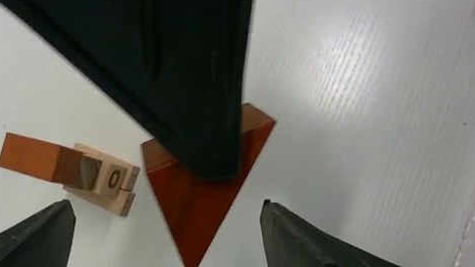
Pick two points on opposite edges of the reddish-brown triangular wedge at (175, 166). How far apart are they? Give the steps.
True size ≈ 3.4 cm
Endpoints: (142, 148), (233, 198)
Size in the image = √((233 - 142)² + (198 - 148)²) = 104 px
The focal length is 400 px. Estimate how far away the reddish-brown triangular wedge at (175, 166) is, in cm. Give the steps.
Distance from the camera = focal length · true size / size in the image = 400 · 3.4 / 104 = 13.1 cm
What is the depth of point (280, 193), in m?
0.337
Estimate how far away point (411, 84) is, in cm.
31.3
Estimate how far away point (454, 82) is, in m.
0.302
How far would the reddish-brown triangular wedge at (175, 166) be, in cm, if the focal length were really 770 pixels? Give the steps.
Distance from the camera = focal length · true size / size in the image = 770 · 3.4 / 104 = 25.2 cm
